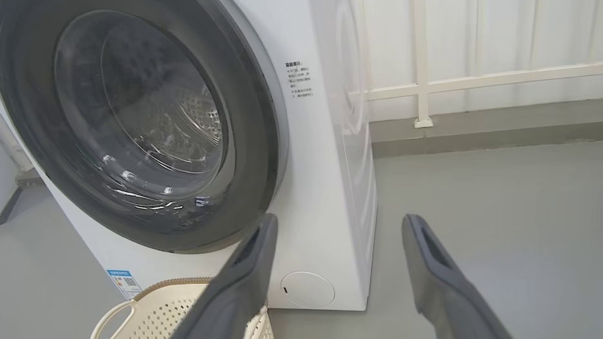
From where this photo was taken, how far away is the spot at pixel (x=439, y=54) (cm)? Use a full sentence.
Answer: The camera is separated from the spot at pixel (x=439, y=54) by 102.6 centimeters.
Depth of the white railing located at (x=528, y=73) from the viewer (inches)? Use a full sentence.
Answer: The white railing located at (x=528, y=73) lies at roughly 37.9 inches from the camera.
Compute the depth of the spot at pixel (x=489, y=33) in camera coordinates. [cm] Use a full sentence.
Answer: The spot at pixel (x=489, y=33) is at a depth of 96.5 centimeters.
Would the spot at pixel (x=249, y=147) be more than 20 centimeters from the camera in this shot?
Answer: Yes.
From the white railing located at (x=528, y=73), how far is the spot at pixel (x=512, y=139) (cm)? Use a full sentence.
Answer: The distance from the white railing located at (x=528, y=73) to the spot at pixel (x=512, y=139) is 21.7 centimeters.
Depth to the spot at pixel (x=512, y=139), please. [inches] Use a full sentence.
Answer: The camera is separated from the spot at pixel (x=512, y=139) by 39.1 inches.
